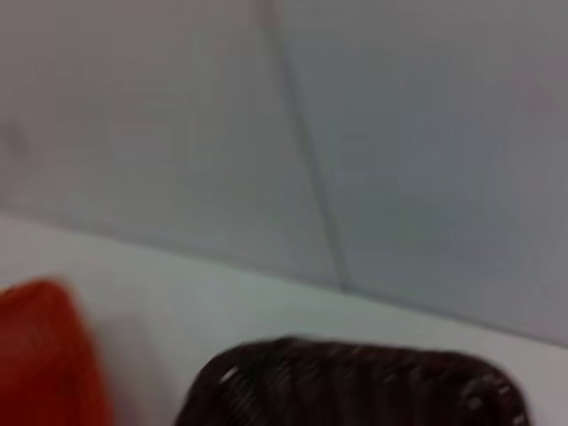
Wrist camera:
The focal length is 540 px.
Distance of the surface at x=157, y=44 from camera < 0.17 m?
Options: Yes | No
No
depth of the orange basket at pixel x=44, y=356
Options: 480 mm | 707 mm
480 mm
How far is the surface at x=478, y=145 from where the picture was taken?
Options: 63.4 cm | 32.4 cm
32.4 cm
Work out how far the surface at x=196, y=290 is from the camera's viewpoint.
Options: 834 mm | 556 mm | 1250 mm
556 mm
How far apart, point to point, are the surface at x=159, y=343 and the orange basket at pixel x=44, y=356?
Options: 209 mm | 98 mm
98 mm
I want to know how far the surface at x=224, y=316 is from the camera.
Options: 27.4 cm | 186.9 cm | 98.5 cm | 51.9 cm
51.9 cm
